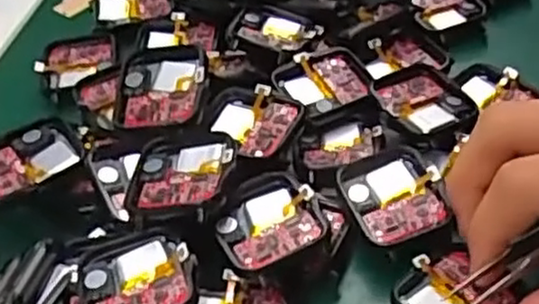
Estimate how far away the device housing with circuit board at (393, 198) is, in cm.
27.8
